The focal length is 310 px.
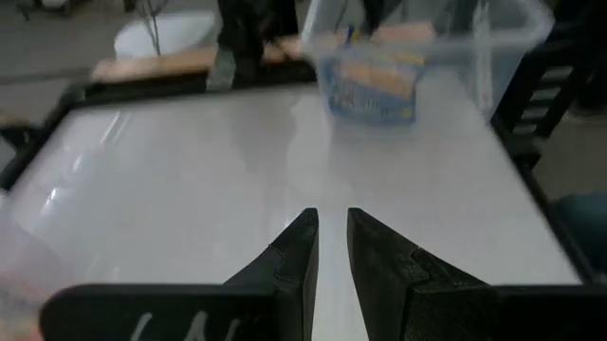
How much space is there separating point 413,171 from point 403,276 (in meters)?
0.359

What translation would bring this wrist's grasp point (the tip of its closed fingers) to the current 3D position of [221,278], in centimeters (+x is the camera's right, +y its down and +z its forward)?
(-10.4, 9.8, 23.1)

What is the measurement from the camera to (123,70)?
652mm

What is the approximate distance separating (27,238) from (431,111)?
461 mm

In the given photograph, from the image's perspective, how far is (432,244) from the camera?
0.333 meters

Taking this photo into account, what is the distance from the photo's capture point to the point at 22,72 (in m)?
2.576

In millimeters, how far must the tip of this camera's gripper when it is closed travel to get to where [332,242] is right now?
249

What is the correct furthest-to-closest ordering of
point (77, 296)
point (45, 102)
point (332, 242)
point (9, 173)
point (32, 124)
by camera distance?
1. point (45, 102)
2. point (32, 124)
3. point (9, 173)
4. point (332, 242)
5. point (77, 296)

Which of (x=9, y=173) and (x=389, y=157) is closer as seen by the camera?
(x=389, y=157)

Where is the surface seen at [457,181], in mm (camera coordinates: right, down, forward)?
(189, 10, 380)

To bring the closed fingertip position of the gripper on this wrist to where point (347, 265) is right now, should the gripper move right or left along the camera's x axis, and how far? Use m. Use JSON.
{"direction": "right", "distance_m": 0.035}

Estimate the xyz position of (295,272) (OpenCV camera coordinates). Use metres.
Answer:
(-0.002, 0.020, 0.063)

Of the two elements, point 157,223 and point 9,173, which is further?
point 9,173

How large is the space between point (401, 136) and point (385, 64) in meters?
0.127

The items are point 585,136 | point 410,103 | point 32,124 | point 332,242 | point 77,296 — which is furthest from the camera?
point 585,136

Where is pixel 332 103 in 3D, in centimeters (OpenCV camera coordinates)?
(3.5, -9.2, 40.7)

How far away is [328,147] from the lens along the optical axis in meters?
0.447

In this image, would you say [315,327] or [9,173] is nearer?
[315,327]

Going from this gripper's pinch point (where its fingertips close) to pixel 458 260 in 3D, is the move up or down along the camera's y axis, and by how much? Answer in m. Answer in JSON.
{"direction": "down", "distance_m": 0.071}

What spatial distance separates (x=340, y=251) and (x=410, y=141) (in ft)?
0.634

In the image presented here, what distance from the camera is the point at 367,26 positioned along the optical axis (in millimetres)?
392

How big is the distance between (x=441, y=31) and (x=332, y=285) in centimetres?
42.3

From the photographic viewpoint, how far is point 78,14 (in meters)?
3.292

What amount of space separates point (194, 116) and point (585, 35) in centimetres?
68.1

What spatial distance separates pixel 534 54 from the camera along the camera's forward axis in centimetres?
50.8

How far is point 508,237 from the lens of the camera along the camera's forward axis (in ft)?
1.072

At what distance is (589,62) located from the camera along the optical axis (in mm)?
514
